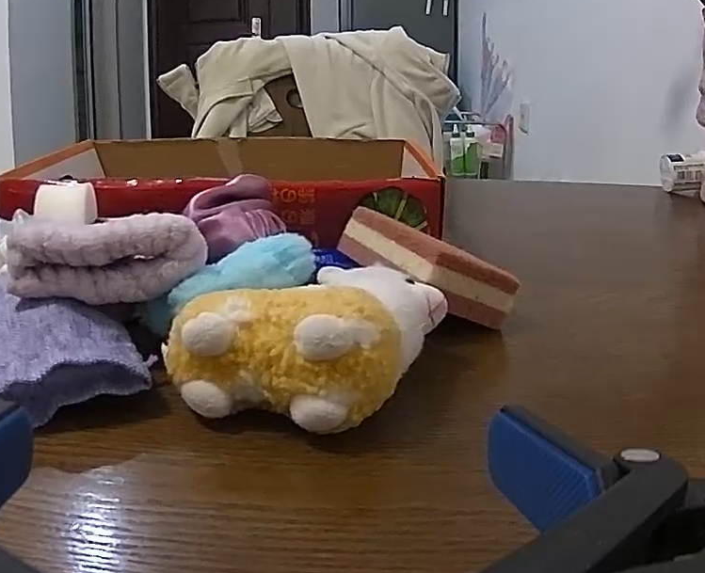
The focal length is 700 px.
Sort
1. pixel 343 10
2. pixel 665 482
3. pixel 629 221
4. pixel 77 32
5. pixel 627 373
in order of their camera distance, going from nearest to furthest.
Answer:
pixel 665 482 < pixel 627 373 < pixel 629 221 < pixel 343 10 < pixel 77 32

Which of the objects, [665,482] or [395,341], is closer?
[665,482]

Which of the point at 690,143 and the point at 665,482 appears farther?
the point at 690,143

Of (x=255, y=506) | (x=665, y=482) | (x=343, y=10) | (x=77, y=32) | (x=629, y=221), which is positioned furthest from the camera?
(x=77, y=32)

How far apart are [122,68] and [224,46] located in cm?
338.8

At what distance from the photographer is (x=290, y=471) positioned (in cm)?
27.1

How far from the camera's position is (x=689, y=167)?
0.83 m

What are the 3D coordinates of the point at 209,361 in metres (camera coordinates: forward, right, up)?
(0.292, -0.060, -0.032)

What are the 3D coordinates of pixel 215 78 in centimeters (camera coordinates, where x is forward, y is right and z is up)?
(136.3, -27.5, 42.3)

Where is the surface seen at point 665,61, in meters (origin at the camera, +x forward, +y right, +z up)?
(1.101, 0.562, 0.382)

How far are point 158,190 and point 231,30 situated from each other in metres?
4.70

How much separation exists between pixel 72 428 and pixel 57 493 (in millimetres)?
51

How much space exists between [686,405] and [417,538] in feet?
0.57

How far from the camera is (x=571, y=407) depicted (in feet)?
1.07

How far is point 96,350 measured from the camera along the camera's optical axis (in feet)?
0.99

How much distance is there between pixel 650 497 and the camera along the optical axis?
0.08m

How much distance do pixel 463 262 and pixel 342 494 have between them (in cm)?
17.1

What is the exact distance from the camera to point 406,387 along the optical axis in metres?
0.34

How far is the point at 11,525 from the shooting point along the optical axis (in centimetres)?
22.2

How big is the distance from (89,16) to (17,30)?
3.929 ft

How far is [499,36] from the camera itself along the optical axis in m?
2.35

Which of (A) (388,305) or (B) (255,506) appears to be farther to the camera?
(A) (388,305)

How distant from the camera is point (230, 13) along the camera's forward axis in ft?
15.51
